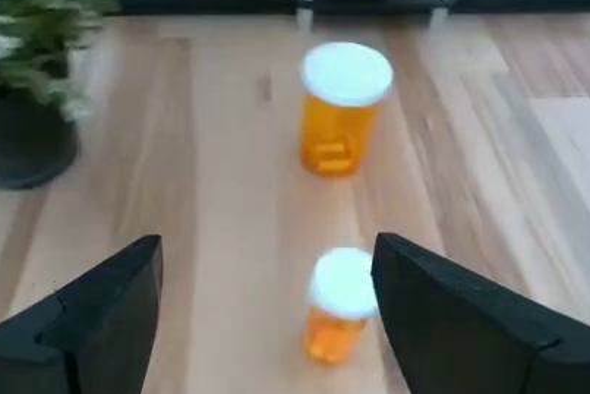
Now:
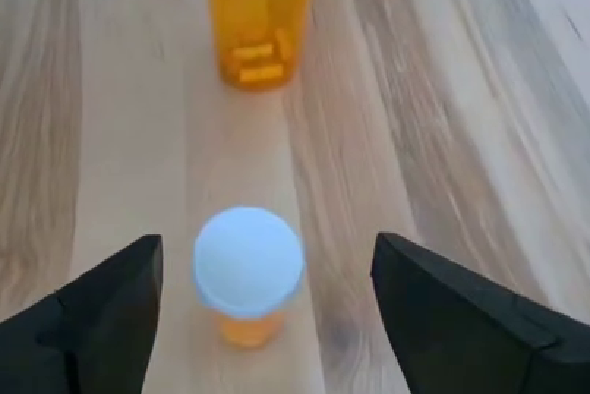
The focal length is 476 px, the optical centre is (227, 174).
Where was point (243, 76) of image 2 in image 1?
[321, 166]
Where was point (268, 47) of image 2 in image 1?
[341, 147]
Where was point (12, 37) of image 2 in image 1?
[144, 125]
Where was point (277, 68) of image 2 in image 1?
[347, 161]
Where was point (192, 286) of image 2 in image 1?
[284, 315]
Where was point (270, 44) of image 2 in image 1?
[342, 145]
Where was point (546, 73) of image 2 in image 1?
[555, 180]
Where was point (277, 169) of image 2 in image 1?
[347, 235]
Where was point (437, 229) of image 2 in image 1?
hidden
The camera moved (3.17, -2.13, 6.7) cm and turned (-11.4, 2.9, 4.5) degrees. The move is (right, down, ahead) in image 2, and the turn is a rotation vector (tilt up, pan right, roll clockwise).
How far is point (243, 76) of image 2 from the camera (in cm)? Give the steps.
In image 1: (321, 166)
Lens distortion: small
Without the rotation = (321, 166) rotated by (11.4, -2.9, -4.5) degrees = (293, 64)
Shift in x = 293 - 243 = 50 px
Pixels from centre = 293 - 227 = 66 px
Depth = (focal length · move right - pixels from centre · move ahead) / shift = (476 · 3.17 - 66 · 6.7) / 50 = (1508.92 - 442.2) / 50 = 1066.72 / 50 = 21.3 cm
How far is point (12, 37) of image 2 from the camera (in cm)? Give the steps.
In image 1: (144, 125)
Lens distortion: small
Without the rotation = (144, 125) rotated by (11.4, -2.9, -4.5) degrees = (107, 33)
Shift in x = 107 - 12 = 95 px
Pixels from centre = 107 - 227 = -120 px
Depth = (focal length · move right - pixels from centre · move ahead) / shift = (476 · 3.17 - (-120) · 6.7) / 95 = (1508.92 - (-804)) / 95 = 2312.92 / 95 = 24.3 cm
